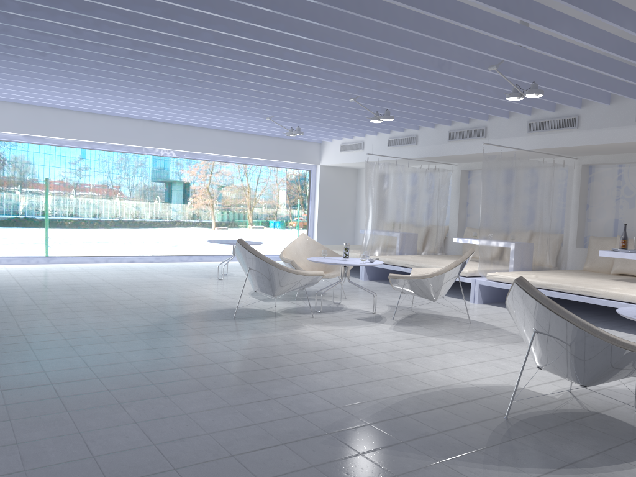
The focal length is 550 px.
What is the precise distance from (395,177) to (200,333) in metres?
5.21

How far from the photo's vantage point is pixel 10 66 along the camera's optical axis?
6.05 metres

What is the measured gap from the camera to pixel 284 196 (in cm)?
1306

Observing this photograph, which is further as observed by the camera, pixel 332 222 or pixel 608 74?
pixel 332 222

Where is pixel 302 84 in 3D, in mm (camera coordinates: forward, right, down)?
(6529, -188, -1822)

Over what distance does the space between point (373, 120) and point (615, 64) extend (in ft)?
9.18

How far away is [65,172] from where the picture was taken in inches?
407

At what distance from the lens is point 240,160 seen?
34.6 ft

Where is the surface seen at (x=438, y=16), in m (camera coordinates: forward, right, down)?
(3.87, 0.85, -1.56)

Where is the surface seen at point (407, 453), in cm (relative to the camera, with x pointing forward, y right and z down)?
(244, 39, 95)

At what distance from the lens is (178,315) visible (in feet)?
17.1

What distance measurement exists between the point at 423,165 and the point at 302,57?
5.51m

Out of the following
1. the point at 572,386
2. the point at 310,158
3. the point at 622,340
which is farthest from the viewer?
the point at 310,158

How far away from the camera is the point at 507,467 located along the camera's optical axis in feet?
7.69

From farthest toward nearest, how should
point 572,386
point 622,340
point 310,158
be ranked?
point 310,158
point 572,386
point 622,340

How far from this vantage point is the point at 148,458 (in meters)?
2.27

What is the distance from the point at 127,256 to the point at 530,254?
648 cm

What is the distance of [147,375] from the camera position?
336cm

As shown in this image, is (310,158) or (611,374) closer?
(611,374)

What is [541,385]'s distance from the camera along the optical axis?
139 inches

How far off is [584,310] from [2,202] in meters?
9.50

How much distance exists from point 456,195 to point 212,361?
691 centimetres

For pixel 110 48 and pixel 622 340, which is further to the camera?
pixel 110 48
